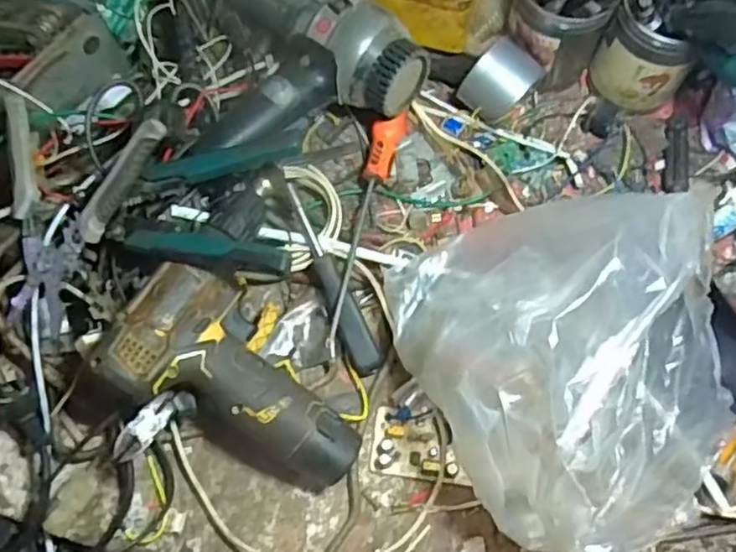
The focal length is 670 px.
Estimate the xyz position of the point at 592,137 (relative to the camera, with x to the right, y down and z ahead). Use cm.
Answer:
(20.4, -12.6, 61.0)

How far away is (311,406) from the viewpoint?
0.479m

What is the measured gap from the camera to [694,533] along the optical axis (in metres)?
0.503

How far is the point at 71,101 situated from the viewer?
1.928 ft

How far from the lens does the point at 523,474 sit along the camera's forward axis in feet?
1.396

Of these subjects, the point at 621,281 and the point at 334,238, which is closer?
the point at 621,281

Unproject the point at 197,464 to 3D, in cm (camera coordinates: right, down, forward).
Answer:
(-13.0, 14.4, 51.4)

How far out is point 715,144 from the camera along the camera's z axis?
23.62 inches

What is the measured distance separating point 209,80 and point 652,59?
1.224 ft

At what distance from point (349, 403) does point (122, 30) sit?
0.396 meters

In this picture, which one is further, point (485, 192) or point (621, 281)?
point (485, 192)

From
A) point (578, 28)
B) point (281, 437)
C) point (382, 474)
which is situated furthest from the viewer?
point (578, 28)

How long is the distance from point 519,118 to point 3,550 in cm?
55.5

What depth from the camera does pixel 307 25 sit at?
0.552 metres

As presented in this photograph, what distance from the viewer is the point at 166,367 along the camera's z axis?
1.501 ft

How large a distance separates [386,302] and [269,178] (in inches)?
5.54

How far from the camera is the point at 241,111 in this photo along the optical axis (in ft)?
1.746

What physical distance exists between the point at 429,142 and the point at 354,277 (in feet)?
0.503

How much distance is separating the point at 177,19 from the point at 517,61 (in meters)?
0.298

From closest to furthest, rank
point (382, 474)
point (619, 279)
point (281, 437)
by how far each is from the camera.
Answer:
point (619, 279)
point (281, 437)
point (382, 474)

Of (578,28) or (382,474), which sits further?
(578,28)

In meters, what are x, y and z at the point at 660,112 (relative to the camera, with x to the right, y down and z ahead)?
(0.273, -0.152, 0.626)

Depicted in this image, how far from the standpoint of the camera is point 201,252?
0.467 m
